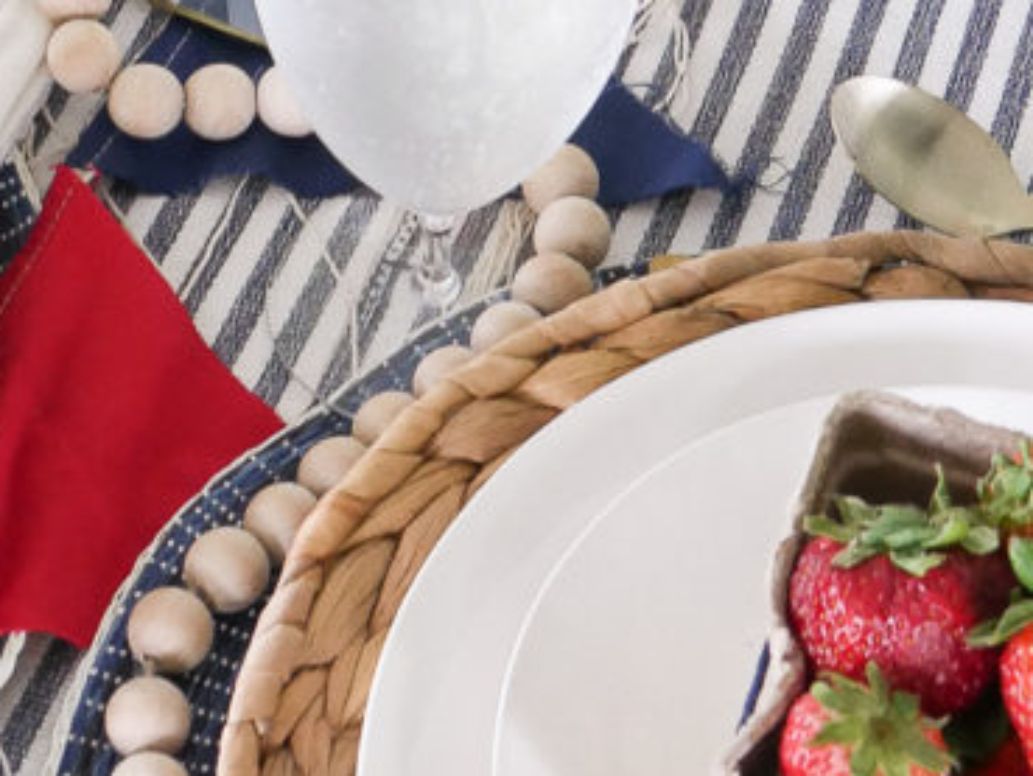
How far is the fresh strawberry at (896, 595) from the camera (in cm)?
66.2
